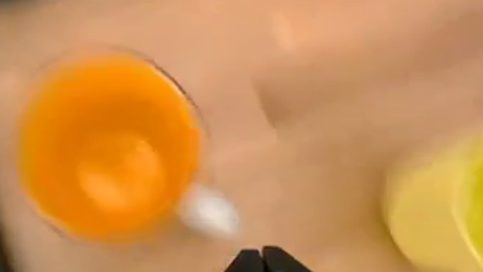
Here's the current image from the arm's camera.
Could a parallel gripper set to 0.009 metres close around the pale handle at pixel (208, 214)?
nope
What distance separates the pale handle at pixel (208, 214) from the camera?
0.233 metres
